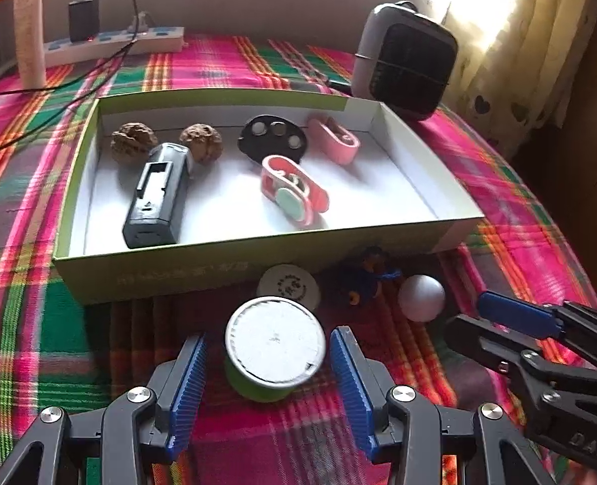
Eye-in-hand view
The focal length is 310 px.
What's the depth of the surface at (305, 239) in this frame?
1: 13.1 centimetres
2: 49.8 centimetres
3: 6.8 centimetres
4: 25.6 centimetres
1
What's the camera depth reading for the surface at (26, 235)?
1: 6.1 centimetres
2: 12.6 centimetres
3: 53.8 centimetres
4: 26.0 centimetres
2
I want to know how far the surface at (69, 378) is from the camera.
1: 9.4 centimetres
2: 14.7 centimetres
1
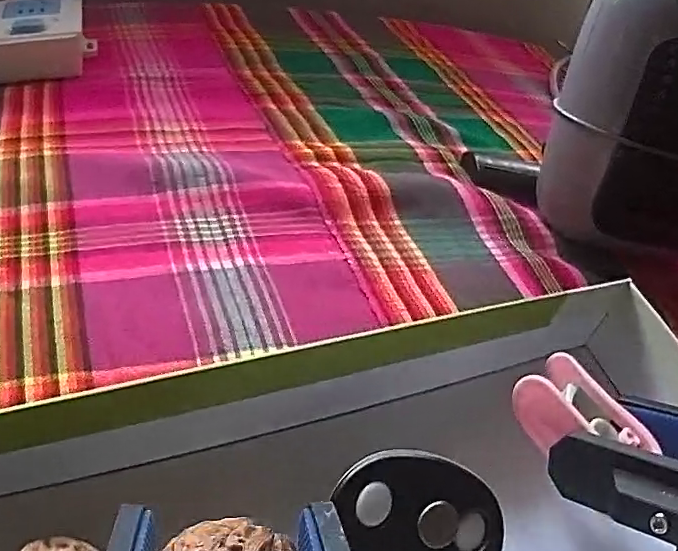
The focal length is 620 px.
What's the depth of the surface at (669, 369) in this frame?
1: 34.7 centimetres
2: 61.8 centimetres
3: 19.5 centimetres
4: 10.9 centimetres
3
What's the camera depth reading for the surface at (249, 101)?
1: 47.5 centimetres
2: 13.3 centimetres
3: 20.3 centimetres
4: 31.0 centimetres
4
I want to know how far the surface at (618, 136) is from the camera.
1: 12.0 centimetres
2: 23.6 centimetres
2
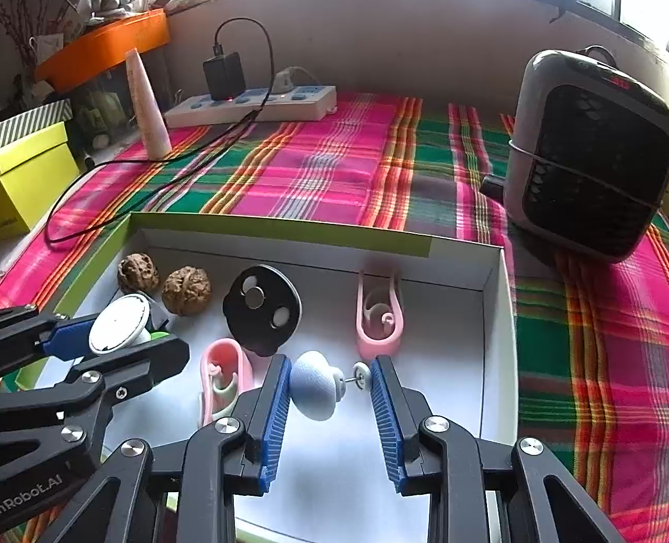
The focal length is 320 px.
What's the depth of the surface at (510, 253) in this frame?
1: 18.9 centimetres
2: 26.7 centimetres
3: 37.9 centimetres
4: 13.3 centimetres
1
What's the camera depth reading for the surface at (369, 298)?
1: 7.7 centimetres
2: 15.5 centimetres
2
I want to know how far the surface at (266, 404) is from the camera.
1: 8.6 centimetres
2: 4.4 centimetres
1
